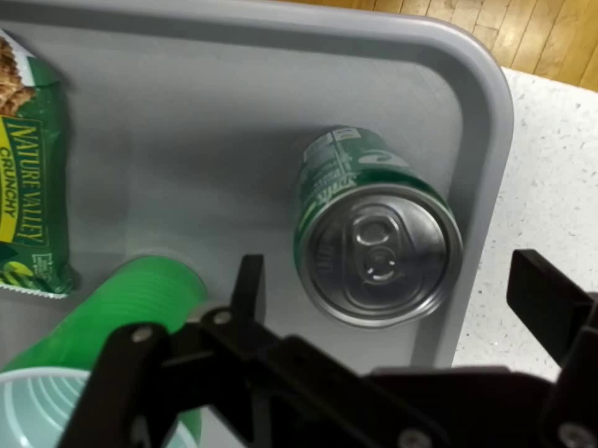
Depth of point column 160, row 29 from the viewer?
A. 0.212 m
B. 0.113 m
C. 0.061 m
A
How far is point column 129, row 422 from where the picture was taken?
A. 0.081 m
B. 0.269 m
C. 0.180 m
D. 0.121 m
A
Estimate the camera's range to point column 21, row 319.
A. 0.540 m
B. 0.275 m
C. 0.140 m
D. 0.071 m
B
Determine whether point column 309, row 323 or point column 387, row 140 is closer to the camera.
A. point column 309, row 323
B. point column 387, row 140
B
